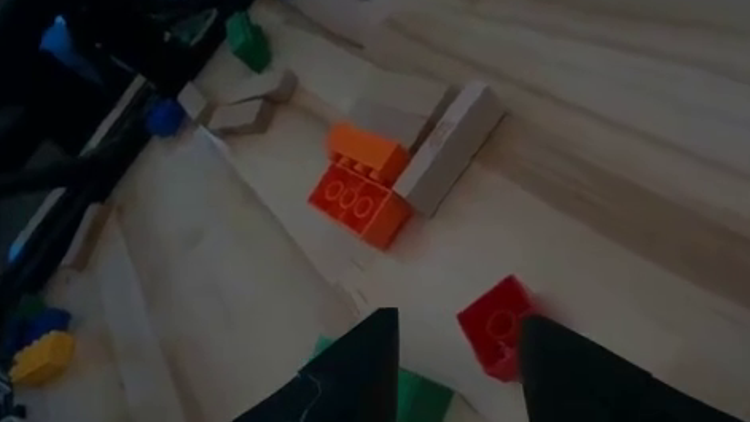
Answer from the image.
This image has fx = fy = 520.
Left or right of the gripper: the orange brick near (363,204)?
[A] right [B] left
B
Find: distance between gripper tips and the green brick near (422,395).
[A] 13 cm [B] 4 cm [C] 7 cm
A
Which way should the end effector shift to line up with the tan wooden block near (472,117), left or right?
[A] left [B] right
B
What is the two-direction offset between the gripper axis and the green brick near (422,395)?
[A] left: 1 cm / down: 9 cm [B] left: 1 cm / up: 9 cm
A
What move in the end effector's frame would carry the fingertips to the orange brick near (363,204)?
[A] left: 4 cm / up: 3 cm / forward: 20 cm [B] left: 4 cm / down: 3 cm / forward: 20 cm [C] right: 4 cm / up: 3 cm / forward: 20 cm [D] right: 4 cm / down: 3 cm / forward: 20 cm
B
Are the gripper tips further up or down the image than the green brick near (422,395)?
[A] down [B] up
B
